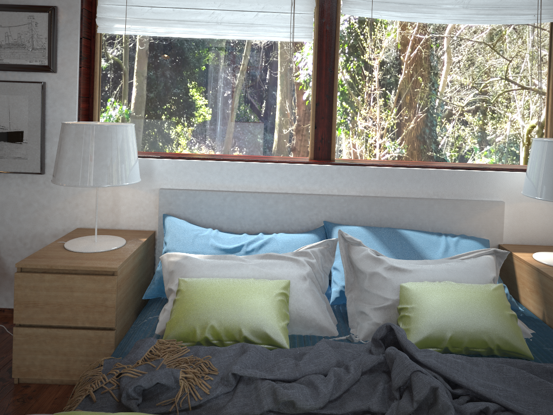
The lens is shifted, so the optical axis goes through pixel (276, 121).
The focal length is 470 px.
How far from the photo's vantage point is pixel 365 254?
6.83ft

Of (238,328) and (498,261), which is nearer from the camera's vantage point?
(238,328)

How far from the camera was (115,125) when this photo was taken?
7.08ft

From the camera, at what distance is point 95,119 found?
2.71m

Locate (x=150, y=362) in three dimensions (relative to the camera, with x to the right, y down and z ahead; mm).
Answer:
(-406, 774, 1517)

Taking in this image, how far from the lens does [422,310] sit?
1798 mm

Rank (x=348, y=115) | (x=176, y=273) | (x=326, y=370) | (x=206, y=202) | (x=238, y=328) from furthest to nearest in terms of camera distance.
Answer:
(x=348, y=115), (x=206, y=202), (x=176, y=273), (x=238, y=328), (x=326, y=370)

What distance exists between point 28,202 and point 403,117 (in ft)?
7.06

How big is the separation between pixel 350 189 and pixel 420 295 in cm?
81

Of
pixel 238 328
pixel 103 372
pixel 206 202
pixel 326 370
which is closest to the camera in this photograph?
pixel 326 370

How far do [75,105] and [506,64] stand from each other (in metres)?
2.44

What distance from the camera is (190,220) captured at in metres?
2.55

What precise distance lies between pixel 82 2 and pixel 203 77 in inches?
30.4

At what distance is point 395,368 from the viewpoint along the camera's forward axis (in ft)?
4.29

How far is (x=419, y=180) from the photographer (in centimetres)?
258

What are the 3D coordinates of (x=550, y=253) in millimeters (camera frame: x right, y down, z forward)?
(1372, 660, 2363)

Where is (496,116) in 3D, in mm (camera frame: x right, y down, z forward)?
(1263, -32, 2710)

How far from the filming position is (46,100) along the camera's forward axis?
2.58m

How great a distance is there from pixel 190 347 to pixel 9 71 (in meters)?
1.83

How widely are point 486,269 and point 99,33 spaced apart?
234 centimetres

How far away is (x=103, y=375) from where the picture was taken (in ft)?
4.89

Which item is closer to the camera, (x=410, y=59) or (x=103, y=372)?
(x=103, y=372)

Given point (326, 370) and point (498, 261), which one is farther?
point (498, 261)
